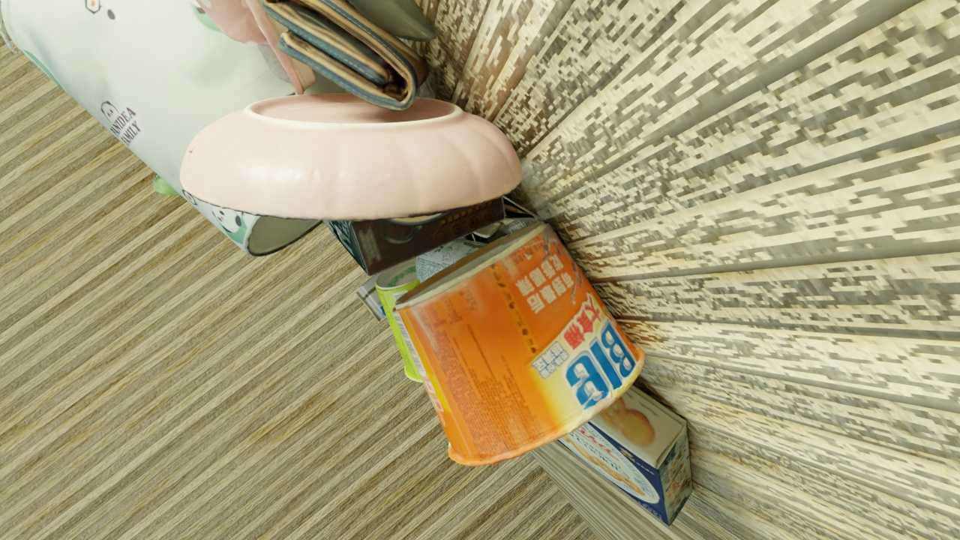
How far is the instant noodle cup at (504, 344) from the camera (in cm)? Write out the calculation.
Edges: (448, 452), (644, 355)
Actual size: about 14.8 cm
Size in the image = sqrt((644 - 448)^2 + (452 - 355)^2) = 219 px
Focal length: about 690 px
Depth = focal length * actual size / size in the image = 690 * 14.8 / 219 = 46.6 cm
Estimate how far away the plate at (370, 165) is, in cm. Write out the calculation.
Edges: (183, 159), (519, 159)
Actual size: about 19.3 cm
Size in the image = 519 - 183 = 336 px
Depth = focal length * actual size / size in the image = 690 * 19.3 / 336 = 39.6 cm
